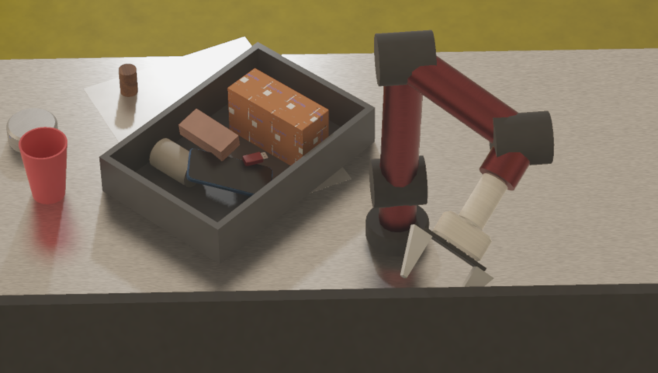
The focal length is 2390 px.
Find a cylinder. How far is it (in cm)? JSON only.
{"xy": [171, 160], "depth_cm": 386.6}
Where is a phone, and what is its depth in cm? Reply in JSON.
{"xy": [226, 173], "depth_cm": 384.9}
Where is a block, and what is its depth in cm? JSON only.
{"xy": [209, 134], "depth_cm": 386.6}
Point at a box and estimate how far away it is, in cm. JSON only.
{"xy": [275, 116], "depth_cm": 387.6}
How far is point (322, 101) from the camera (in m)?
3.99
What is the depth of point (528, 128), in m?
3.42
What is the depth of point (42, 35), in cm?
521.0
